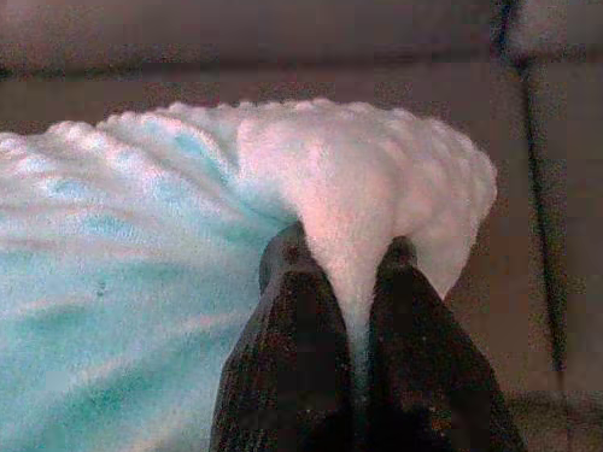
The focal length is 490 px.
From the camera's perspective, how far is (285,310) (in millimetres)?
69

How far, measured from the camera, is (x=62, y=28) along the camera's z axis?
45.0 cm

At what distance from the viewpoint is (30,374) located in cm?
8.4

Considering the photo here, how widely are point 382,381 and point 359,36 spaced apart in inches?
14.76

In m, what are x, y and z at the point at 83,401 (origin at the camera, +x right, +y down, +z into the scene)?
(-0.036, 0.029, 0.081)

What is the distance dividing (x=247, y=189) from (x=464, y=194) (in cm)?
5.7

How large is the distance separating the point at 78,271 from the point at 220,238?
30mm

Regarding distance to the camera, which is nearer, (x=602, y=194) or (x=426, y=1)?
(x=602, y=194)

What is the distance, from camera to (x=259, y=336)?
0.066 meters

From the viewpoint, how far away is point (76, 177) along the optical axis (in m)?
0.126

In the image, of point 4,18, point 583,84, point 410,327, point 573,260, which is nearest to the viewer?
point 410,327

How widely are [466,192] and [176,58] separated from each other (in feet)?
1.236

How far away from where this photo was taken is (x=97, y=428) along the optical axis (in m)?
0.078

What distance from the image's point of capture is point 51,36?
45.8 centimetres

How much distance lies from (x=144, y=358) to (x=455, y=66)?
0.375 metres

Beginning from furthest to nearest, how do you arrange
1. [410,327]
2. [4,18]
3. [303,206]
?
1. [4,18]
2. [303,206]
3. [410,327]

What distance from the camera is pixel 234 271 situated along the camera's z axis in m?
0.101

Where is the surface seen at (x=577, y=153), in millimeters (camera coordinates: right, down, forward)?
(183, -48, 322)

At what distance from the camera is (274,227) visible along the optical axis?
4.10 inches

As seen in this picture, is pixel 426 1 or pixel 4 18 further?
pixel 4 18

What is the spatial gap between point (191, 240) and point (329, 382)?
55mm

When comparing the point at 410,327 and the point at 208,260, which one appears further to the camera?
the point at 208,260

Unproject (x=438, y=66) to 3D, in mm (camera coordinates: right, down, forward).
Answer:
(112, -130, 394)
